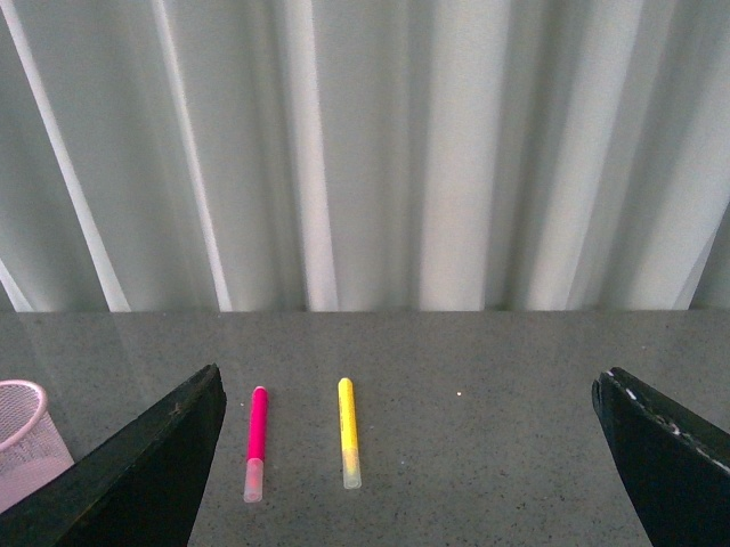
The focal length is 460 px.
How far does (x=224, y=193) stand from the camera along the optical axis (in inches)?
22.45

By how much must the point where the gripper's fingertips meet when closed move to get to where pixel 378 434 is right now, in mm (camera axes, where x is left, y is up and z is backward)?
(-4, -132, -350)

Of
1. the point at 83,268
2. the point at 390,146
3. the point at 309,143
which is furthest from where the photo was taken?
the point at 83,268

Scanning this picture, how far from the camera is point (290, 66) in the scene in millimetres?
499

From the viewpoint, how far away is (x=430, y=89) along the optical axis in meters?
0.51

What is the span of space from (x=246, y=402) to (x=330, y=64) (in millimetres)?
375

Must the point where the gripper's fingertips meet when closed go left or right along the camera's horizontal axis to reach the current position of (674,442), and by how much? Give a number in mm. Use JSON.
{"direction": "right", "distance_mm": 44}

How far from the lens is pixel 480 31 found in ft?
1.52

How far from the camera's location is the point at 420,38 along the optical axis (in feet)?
1.63

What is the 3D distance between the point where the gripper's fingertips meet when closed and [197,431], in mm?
43

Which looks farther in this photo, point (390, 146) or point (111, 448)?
point (390, 146)

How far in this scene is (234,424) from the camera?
1.528ft

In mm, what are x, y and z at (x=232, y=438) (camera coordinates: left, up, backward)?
(133, -159, -451)

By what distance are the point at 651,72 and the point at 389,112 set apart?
0.989ft

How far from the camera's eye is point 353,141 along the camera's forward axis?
0.54 m

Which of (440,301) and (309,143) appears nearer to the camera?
(309,143)

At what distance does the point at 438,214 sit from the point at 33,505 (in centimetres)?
55.4

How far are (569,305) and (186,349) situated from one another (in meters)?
0.53

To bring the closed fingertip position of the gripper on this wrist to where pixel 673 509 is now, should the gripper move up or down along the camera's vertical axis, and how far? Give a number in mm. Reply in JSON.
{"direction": "down", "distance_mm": 17}

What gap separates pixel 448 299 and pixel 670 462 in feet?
1.89

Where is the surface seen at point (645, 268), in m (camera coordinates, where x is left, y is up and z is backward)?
(-0.388, 0.015, -0.628)

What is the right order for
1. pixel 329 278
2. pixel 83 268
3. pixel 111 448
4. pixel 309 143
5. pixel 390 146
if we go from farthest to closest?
pixel 83 268
pixel 329 278
pixel 390 146
pixel 309 143
pixel 111 448

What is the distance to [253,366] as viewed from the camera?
548mm

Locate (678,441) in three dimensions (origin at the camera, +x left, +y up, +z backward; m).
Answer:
(-0.052, -0.027, -0.075)

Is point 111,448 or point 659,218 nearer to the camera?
point 111,448

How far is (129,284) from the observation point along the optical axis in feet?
2.09

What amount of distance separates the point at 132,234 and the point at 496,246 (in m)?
0.49
